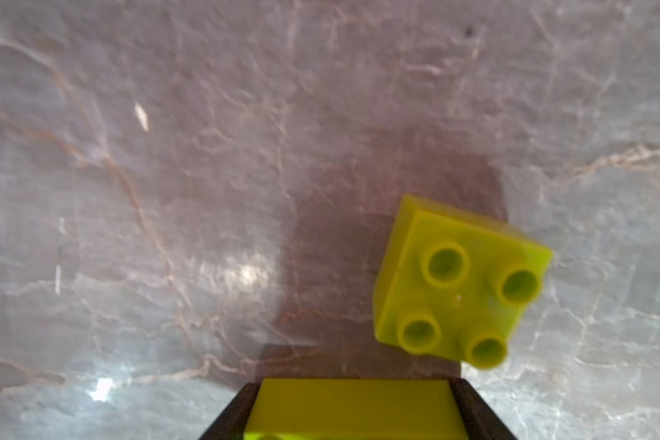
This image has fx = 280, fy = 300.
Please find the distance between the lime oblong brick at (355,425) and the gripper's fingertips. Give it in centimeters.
1.7
